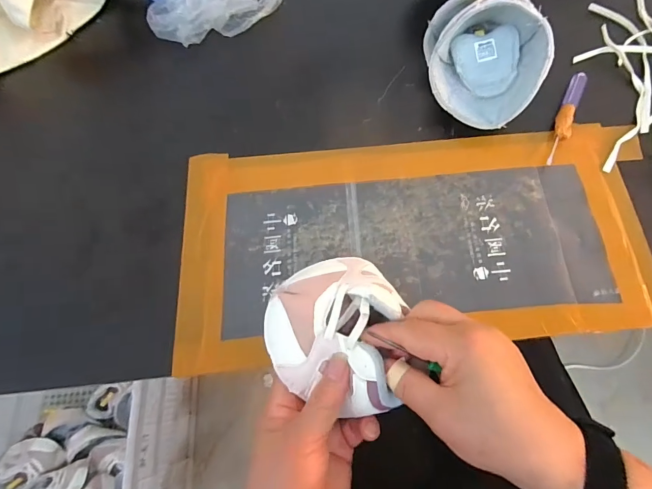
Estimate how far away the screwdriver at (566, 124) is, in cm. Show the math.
Edge pixels: (579, 72), (551, 165)
Real size parallel to the image plane ≈ 10.1 cm
Size in the image = √((579 − 551)² + (165 − 72)²) = 97 px
Focal length ≈ 390 px
Distance = focal length × real size / size in the image = 390 × 10.1 / 97 = 40.6 cm
